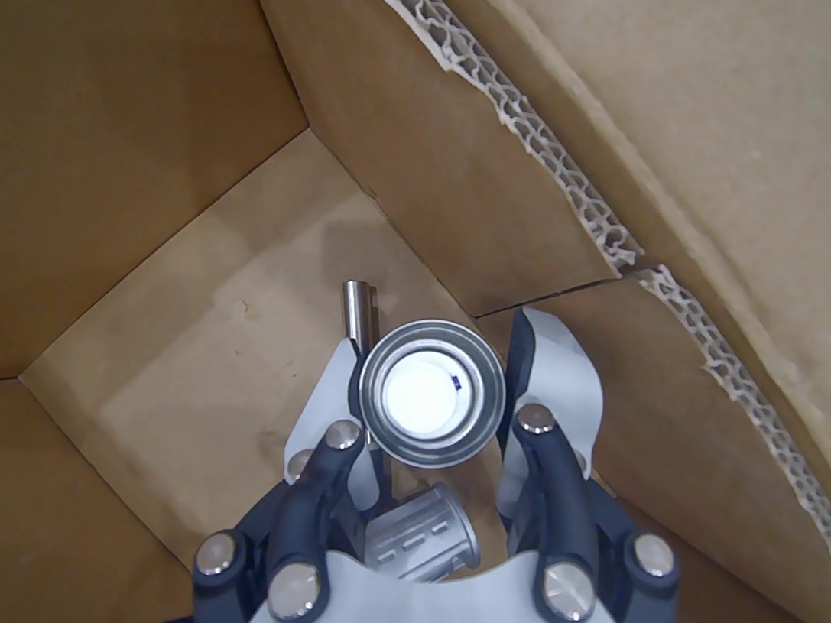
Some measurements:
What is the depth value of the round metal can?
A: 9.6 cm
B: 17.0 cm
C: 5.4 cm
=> A
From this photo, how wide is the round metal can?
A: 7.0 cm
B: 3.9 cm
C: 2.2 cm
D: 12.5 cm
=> B
